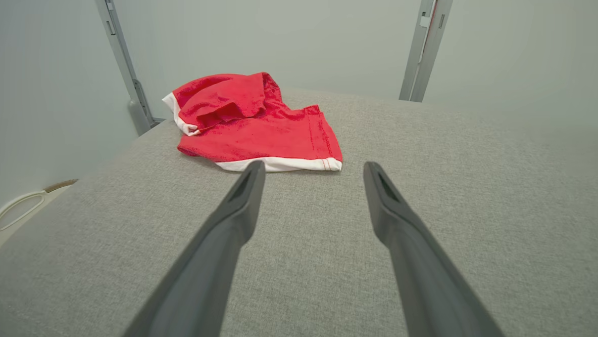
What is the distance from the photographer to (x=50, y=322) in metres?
0.179

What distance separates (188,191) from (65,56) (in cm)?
55.8

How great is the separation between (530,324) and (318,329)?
0.493 feet

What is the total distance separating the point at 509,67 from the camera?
64.5 centimetres

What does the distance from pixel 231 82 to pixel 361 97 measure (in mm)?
242

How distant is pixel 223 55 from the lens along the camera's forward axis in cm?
82.5

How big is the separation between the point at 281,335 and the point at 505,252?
0.637 ft

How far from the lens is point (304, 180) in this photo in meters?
0.270

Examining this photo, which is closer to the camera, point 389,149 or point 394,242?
point 394,242

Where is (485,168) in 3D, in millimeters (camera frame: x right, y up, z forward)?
(220, 0, 279)

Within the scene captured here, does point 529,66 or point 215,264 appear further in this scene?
point 529,66

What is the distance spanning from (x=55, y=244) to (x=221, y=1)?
0.765 m

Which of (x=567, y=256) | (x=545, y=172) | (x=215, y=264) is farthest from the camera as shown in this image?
(x=545, y=172)

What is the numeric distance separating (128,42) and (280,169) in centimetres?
95.5

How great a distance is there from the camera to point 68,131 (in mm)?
565

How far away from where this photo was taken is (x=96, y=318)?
18.1 cm

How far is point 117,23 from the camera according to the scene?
798 mm

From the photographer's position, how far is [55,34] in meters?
0.503

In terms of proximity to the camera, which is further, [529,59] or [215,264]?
[529,59]

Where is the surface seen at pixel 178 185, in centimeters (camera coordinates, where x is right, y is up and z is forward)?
(-13.1, -1.9, 27.2)

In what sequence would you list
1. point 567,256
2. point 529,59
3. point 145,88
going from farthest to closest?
point 145,88 → point 529,59 → point 567,256

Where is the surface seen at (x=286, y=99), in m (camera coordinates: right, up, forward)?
(-0.023, 0.128, 0.452)

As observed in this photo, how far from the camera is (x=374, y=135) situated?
1.111 feet
